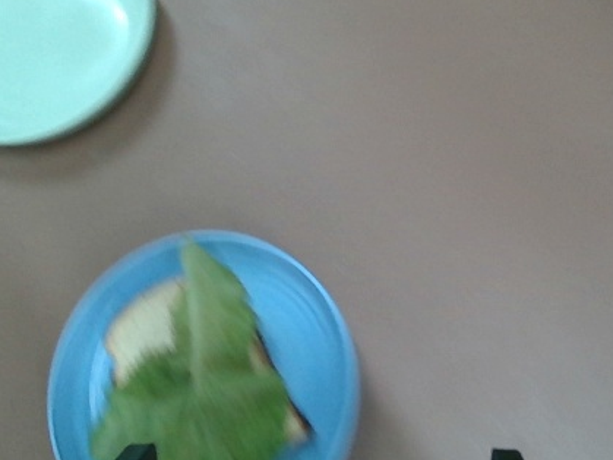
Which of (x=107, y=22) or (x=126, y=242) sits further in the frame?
(x=107, y=22)

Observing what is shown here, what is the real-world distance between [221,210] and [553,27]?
0.930 feet

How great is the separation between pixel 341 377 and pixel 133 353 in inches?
5.28

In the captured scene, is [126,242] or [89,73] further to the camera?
[89,73]

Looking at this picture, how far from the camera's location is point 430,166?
400 mm

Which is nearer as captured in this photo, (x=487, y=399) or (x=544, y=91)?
(x=487, y=399)

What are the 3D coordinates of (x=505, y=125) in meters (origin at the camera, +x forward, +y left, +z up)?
(0.399, -0.143, 0.075)

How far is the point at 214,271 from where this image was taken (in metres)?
0.361

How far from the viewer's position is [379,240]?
1.279 ft

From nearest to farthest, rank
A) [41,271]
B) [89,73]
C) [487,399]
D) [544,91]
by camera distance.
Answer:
[487,399] → [544,91] → [41,271] → [89,73]

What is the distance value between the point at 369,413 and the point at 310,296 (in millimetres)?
84

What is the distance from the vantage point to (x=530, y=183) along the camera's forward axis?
0.383 meters

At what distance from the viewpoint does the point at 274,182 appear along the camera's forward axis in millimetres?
417

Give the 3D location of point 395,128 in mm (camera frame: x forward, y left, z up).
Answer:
(413, -66, 74)

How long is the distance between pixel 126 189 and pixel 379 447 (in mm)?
259

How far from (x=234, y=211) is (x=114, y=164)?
0.103 m

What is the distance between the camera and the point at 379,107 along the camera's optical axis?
0.421 metres

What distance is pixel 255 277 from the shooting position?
37.8cm

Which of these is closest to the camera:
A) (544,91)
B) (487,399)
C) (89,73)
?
(487,399)

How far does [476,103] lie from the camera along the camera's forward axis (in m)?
0.408

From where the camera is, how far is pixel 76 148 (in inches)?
17.91

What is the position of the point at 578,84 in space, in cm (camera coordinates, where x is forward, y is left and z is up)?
(39.8, -19.8, 10.7)

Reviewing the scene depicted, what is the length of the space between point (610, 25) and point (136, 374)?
416 mm
